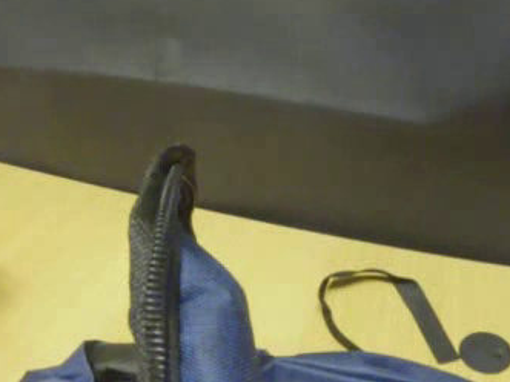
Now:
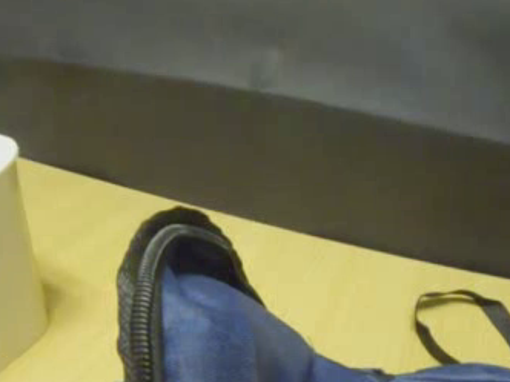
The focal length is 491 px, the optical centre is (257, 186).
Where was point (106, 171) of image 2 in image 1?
[39, 163]
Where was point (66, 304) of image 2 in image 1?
out of view
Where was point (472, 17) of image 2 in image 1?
out of view
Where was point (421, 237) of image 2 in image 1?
[331, 215]
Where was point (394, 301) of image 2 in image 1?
[304, 281]
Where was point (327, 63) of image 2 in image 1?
[221, 50]
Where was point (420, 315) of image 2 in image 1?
[326, 296]
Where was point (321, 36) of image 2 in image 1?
[213, 23]
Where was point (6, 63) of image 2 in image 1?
out of view
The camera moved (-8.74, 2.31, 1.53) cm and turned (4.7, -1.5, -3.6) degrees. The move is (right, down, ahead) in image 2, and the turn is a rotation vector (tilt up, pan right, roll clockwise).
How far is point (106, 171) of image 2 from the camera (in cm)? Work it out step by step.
In image 1: (39, 163)
Lens distortion: too large to triangulate
Depth by eye: about 67.7 cm
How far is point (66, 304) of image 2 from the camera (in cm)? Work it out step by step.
In image 1: out of view, so can't triangulate
Depth by eye: about 44.4 cm
